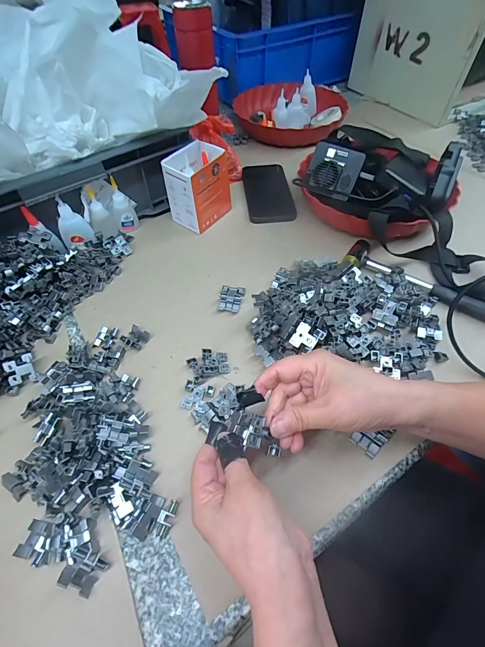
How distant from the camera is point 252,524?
0.208 m

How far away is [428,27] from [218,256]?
70.8cm

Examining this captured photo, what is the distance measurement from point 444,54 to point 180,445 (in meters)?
0.946

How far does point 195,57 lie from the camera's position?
586 millimetres

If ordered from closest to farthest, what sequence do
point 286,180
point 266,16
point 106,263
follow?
point 106,263, point 286,180, point 266,16

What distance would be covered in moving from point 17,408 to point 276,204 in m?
0.480

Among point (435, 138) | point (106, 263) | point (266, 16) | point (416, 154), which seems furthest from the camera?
point (266, 16)

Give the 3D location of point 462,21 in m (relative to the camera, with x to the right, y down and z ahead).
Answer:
(0.432, -0.592, 0.628)

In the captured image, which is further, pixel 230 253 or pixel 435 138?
pixel 435 138

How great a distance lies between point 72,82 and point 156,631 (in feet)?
1.855

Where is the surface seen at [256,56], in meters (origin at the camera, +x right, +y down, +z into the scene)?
(0.033, -0.640, 0.769)

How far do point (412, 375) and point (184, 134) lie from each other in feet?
1.519

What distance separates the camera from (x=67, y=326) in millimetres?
419

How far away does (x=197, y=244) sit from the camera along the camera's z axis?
516mm

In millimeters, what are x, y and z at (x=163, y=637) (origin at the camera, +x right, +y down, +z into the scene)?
(-59, 237, 242)

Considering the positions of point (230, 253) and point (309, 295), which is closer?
point (309, 295)

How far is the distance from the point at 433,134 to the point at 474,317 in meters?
0.559

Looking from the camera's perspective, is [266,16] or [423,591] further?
[266,16]

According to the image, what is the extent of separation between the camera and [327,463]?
0.311 metres

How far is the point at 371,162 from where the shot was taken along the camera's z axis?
0.542 meters

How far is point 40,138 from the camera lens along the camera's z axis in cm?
41.9

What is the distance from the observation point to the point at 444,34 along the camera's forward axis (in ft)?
2.192

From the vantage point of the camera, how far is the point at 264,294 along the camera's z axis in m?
0.432
